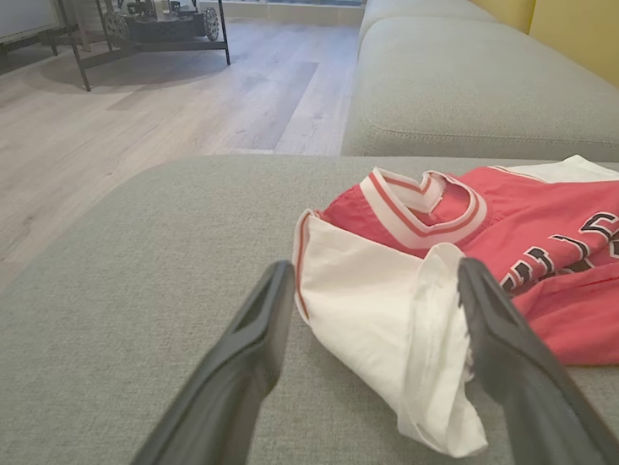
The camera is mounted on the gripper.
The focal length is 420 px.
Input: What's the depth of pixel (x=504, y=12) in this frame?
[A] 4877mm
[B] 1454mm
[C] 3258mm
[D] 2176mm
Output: B
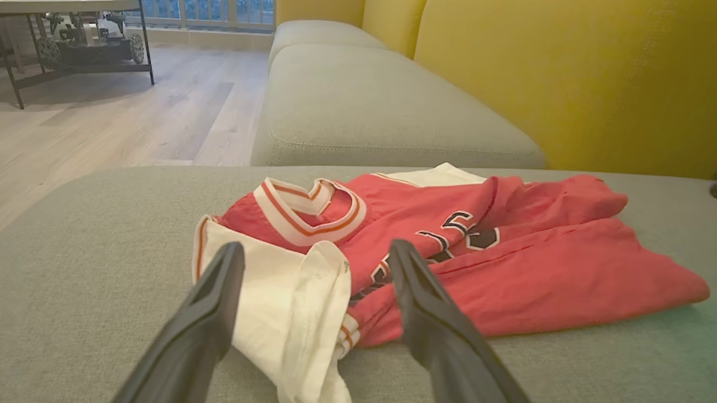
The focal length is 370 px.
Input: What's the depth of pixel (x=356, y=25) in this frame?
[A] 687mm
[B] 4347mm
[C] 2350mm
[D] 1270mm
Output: C
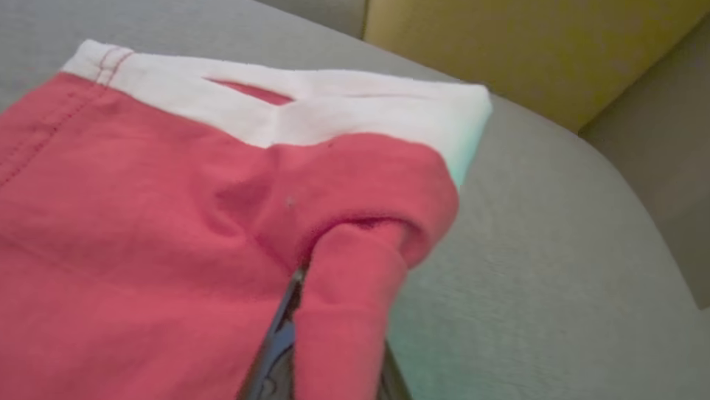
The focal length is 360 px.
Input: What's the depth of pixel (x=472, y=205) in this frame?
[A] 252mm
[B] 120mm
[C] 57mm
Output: A
